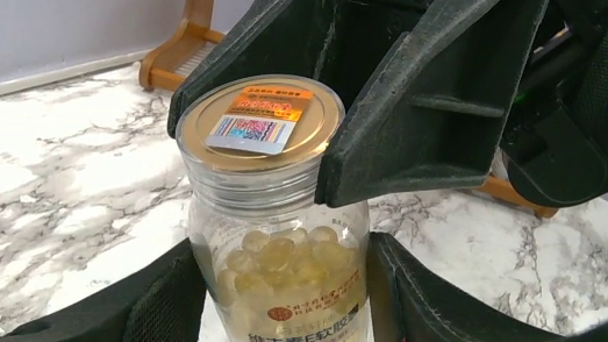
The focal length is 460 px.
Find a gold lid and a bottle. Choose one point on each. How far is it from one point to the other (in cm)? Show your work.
Gold lid: at (320, 121), depth ~ 9.9 cm
Bottle: at (280, 256), depth ~ 10.7 cm
Offset across the image ~ 3.2 cm
Depth offset = 10.7 - 9.9 = 0.8 cm
Total distance = sqrt(offset across the image**2 + depth offset**2) = sqrt(3.2**2 + 0.8**2) = 3.3 cm
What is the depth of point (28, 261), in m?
0.31
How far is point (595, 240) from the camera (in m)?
0.52
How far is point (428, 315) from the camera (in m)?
0.08
